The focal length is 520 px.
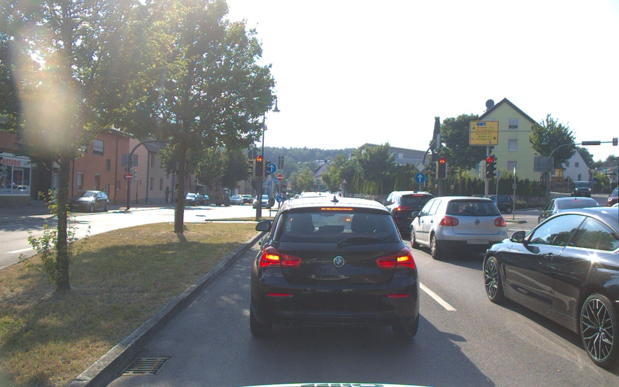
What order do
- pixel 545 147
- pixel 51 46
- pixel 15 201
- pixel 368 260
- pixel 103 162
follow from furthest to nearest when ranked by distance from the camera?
pixel 545 147
pixel 103 162
pixel 15 201
pixel 51 46
pixel 368 260

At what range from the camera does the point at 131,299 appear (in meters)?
6.67

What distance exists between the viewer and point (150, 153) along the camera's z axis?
61.6 meters

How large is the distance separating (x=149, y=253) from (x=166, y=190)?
58295 mm

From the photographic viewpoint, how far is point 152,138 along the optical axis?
18857 mm

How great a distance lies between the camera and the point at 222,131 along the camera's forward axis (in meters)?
16.3

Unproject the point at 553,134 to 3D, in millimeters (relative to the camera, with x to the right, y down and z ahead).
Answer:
(26189, -5845, 56978)

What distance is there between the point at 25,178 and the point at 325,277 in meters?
38.1

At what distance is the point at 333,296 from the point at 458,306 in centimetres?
289

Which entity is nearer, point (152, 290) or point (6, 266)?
point (152, 290)

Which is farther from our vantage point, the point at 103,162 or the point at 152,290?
the point at 103,162

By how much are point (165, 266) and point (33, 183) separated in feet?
117

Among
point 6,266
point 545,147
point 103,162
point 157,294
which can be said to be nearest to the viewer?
point 157,294

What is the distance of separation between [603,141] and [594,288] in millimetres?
53028

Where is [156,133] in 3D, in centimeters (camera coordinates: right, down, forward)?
(-540, -185, 1783)

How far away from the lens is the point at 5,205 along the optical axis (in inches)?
1343

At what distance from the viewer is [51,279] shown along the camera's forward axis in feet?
26.1

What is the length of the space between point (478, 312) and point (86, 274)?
6055mm

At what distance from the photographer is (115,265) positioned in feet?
31.6

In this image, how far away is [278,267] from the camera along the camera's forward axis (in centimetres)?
492

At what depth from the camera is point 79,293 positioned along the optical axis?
6.84 meters

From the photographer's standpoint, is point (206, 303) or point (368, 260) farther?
point (206, 303)

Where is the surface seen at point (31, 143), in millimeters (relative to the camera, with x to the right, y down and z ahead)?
(-16079, -2561, 29523)
